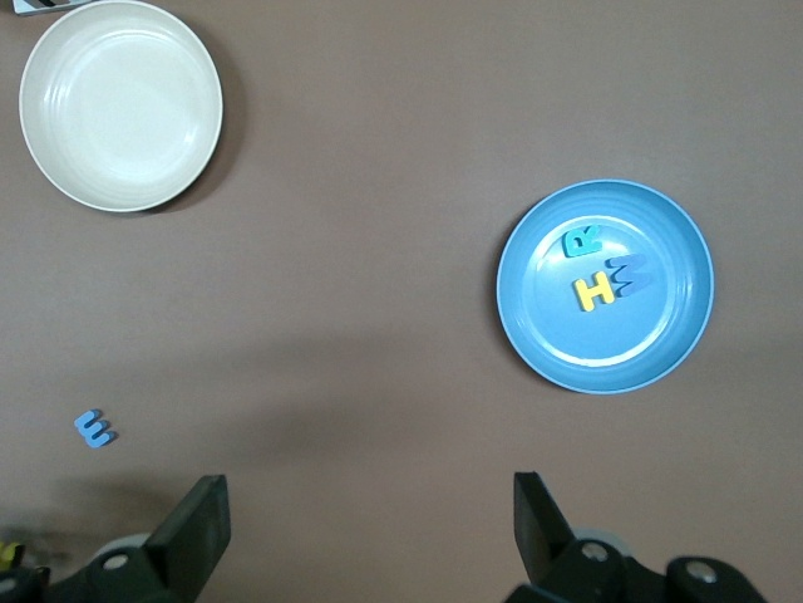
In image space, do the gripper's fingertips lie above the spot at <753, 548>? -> Yes.
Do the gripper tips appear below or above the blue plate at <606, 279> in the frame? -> In the frame, the gripper tips are below the blue plate at <606, 279>.
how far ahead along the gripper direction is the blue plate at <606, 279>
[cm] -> Approximately 30.2 centimeters.
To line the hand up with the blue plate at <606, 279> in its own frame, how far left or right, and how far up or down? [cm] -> The gripper should go 20.6 centimeters right and 4.8 centimeters up.
